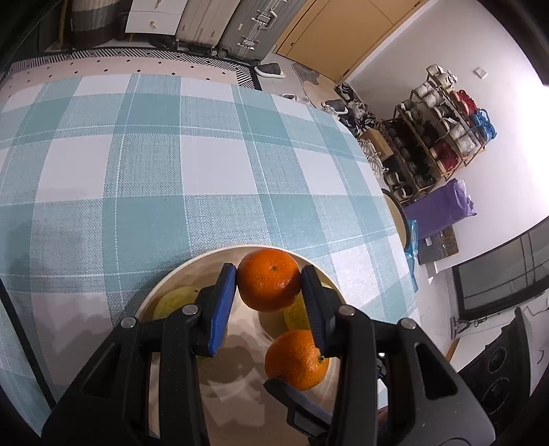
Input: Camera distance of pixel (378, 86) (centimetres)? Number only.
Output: 188.4
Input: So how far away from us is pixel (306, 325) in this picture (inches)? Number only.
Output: 6.1
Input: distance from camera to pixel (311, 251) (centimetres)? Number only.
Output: 24.5
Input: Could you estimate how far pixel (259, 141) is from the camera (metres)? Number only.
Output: 0.277
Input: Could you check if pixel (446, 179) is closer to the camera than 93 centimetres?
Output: nope
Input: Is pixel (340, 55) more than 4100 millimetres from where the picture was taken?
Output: nope
